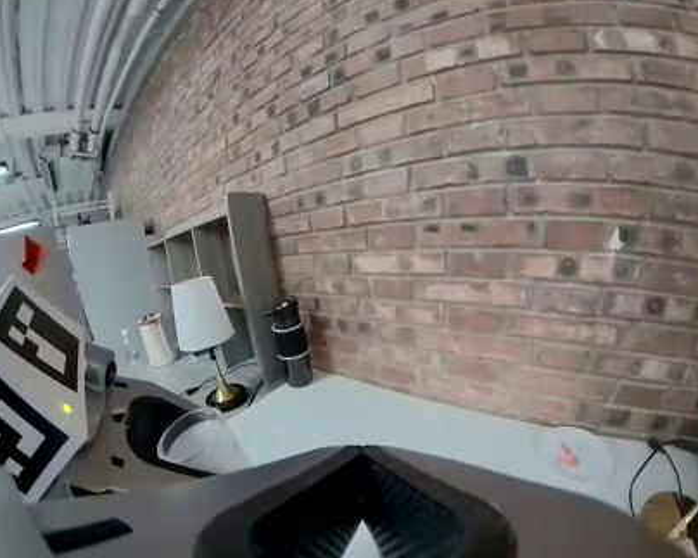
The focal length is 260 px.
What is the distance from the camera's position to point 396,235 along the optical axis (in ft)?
1.854

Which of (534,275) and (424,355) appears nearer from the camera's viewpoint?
(534,275)

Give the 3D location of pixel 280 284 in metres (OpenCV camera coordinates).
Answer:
(-0.220, 0.014, 0.837)

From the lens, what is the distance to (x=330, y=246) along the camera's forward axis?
679 millimetres

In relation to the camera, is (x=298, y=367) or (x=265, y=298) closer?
(x=298, y=367)

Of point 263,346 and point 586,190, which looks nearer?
point 586,190

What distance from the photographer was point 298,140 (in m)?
0.677

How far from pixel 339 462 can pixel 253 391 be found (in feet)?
2.564

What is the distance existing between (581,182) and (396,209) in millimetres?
350

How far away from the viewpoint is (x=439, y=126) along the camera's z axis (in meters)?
0.463

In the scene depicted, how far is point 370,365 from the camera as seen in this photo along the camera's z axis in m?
0.682

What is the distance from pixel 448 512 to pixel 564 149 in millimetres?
524

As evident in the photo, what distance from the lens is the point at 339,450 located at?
0.091 meters

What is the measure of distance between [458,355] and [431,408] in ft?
0.501

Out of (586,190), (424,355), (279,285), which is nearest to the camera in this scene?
(586,190)

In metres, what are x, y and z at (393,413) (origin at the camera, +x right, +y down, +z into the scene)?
(0.104, 0.316, 0.558)

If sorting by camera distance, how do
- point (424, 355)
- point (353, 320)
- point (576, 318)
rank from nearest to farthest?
point (576, 318)
point (424, 355)
point (353, 320)

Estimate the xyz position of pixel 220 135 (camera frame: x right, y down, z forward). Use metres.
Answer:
(-0.474, -0.542, 0.888)

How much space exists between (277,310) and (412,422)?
17.33 inches

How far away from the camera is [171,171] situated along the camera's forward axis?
3.974ft

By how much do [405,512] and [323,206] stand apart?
66.4 centimetres

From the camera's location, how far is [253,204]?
0.758 meters

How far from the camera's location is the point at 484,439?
42.9 centimetres
